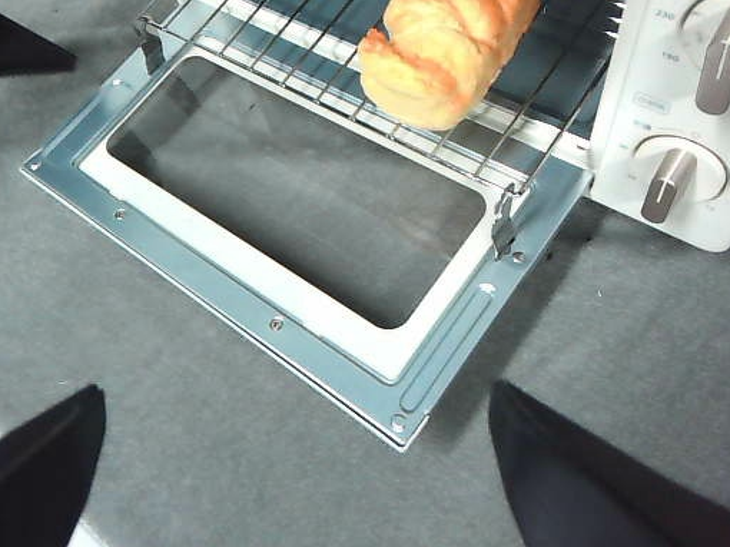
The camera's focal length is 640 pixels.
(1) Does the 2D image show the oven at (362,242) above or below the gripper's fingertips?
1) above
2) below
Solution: 1
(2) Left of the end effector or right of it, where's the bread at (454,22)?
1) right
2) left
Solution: 1
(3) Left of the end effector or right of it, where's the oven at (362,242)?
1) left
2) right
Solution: 2
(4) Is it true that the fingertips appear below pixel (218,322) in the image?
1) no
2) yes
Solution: 2
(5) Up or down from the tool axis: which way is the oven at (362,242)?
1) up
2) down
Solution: 2
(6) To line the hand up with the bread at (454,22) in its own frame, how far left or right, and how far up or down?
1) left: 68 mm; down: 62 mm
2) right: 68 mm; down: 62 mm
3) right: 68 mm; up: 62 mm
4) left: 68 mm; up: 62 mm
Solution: 3
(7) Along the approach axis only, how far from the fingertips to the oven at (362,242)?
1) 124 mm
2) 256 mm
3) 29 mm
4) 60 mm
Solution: 2
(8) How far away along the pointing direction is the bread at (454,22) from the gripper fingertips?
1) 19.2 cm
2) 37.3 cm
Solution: 1
